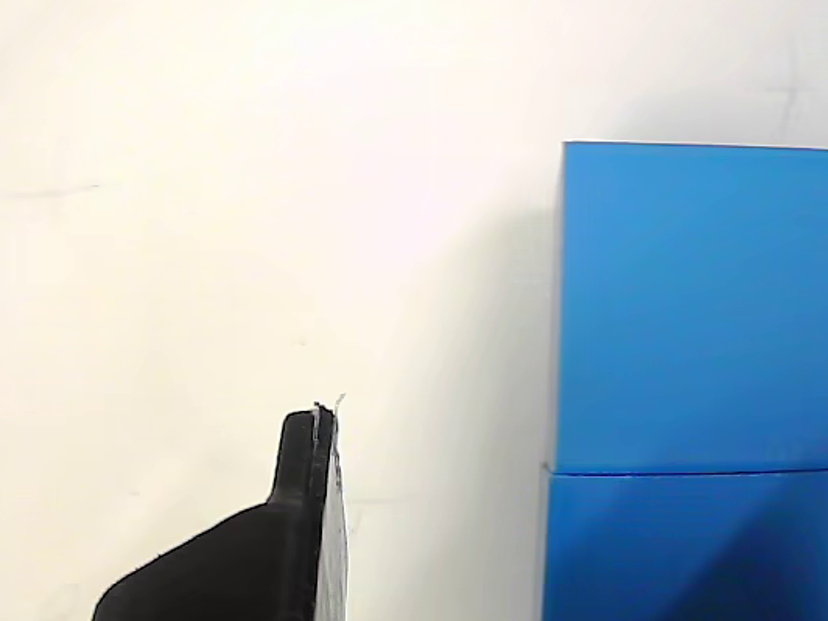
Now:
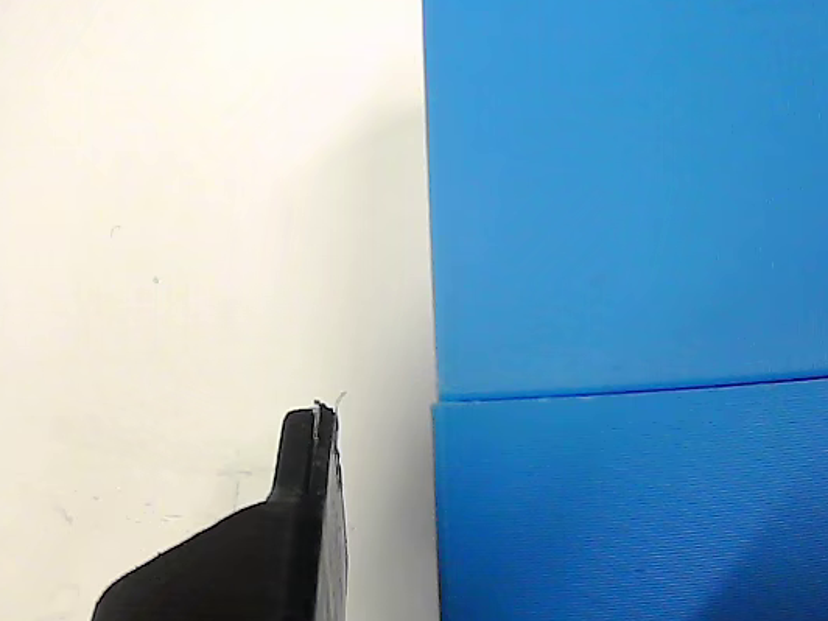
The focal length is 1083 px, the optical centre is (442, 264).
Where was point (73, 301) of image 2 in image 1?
[235, 351]
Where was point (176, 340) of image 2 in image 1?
[323, 390]
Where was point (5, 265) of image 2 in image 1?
[173, 316]
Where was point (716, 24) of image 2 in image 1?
[772, 206]
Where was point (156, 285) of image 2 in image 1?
[307, 345]
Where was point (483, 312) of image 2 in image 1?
[592, 410]
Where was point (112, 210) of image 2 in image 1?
[271, 280]
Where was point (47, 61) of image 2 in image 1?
[213, 145]
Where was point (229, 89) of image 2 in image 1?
[374, 188]
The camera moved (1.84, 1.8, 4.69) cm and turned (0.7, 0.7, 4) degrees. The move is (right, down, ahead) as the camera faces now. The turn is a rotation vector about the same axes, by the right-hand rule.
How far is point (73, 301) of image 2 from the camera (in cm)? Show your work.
Match in image 1: (235, 351)
Lens distortion: too large to triangulate
Depth ≈ 17.4 cm
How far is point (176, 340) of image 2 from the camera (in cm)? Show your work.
Match in image 1: (323, 390)
Lens distortion: too large to triangulate
Depth ≈ 17.2 cm
